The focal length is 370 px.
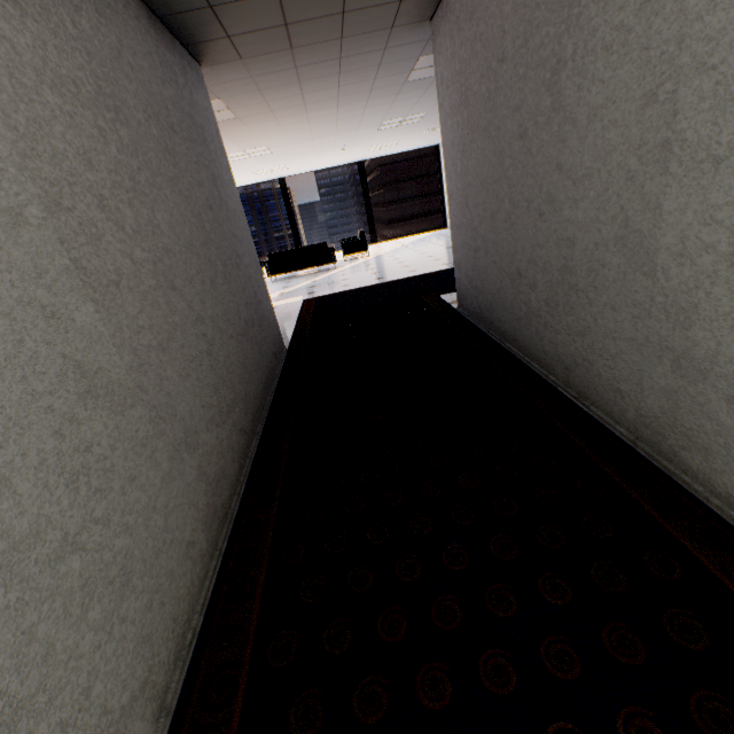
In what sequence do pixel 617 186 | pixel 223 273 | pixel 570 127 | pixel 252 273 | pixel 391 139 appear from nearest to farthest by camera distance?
pixel 617 186 → pixel 570 127 → pixel 223 273 → pixel 252 273 → pixel 391 139

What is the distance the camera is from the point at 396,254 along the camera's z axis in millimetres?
10977

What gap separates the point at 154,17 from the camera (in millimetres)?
2605

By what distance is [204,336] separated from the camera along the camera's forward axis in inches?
90.1

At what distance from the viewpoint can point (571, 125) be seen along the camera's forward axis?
1981mm

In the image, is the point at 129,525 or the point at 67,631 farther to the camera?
the point at 129,525

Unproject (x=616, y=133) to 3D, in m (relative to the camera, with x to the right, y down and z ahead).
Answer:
(1.16, -1.08, 1.70)

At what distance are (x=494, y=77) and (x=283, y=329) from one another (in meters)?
4.06

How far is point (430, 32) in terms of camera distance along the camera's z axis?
12.8 feet

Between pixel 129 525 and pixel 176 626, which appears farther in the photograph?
pixel 176 626

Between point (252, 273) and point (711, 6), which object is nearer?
point (711, 6)

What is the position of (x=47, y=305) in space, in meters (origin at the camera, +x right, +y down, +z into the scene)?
(-1.01, -0.19, 1.16)

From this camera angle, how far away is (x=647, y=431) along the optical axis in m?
1.91

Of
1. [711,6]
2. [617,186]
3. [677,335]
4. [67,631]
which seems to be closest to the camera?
[67,631]

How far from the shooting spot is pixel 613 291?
1.94m

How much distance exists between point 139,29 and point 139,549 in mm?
3013

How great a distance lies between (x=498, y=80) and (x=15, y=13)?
268 cm

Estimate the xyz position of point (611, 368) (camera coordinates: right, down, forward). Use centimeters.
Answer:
(139, 1, 208)

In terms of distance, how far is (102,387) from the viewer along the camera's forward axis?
4.32ft

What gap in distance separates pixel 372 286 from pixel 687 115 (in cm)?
613

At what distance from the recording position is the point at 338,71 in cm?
443

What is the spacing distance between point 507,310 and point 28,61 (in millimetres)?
3233

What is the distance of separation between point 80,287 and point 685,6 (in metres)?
2.36
